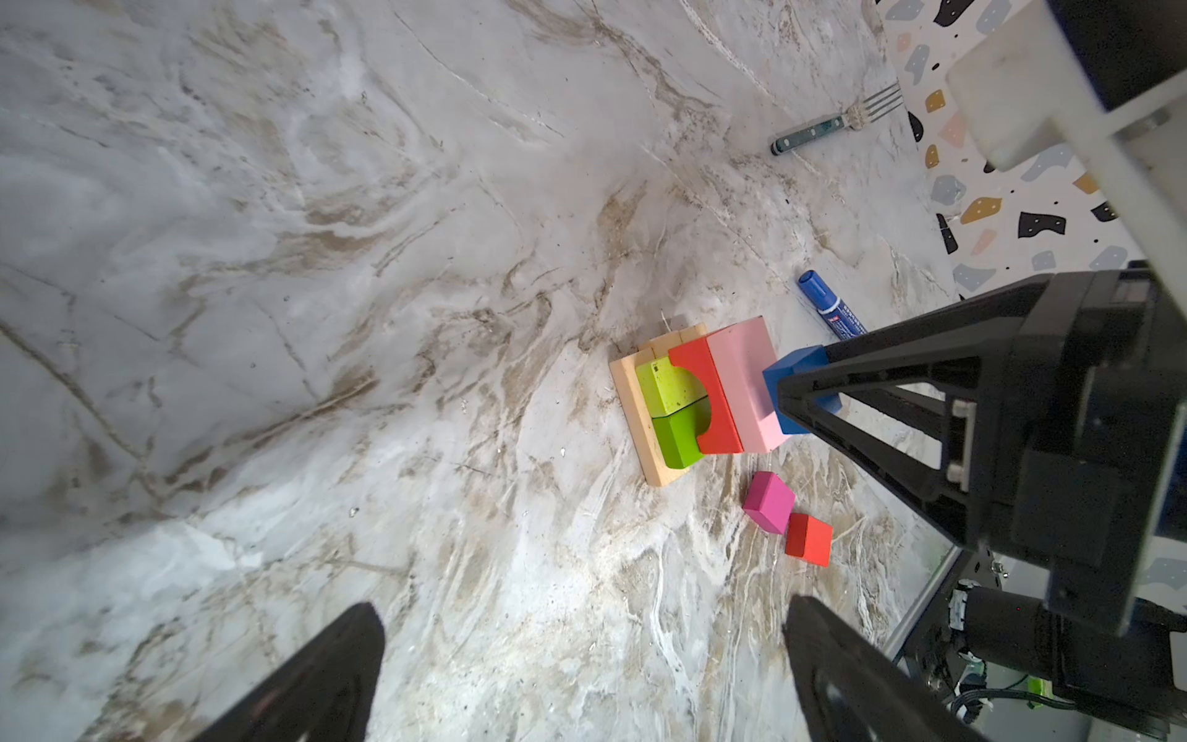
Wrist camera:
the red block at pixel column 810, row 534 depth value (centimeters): 30.8
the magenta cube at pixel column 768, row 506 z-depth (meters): 0.289
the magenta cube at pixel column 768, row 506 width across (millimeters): 34
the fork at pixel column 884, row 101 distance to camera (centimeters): 45.1
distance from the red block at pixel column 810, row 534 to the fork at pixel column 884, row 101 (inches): 17.4
